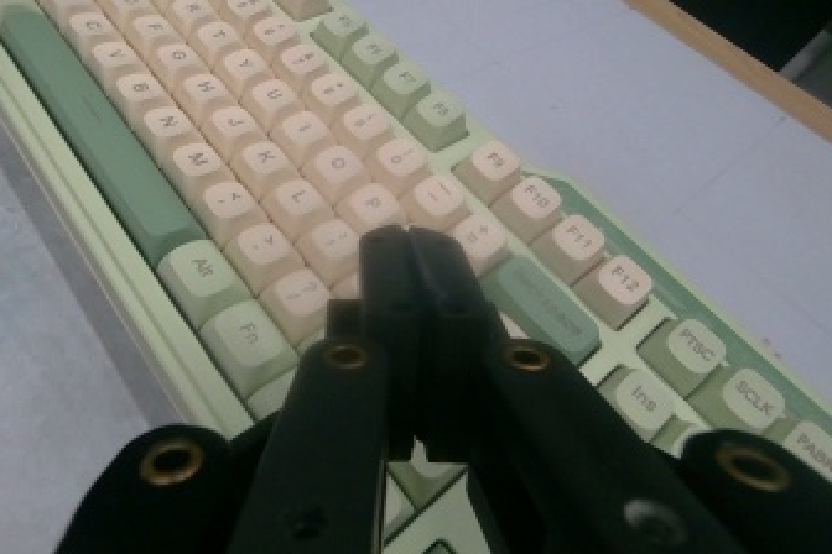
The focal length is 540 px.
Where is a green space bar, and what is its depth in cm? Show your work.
Position in the image: (159, 223)
Edges: (74, 148), (119, 117)
Size in the image = √((119 - 74)² + (148 - 117)²) = 55 px
Actual size ≈ 1.7 cm
Depth = focal length × actual size / size in the image = 540 × 1.7 / 55 = 16.7 cm
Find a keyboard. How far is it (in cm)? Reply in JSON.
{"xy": [236, 132], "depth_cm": 17.8}
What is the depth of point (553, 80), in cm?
29.4
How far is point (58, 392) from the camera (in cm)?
14.8
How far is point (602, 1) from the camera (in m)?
0.363
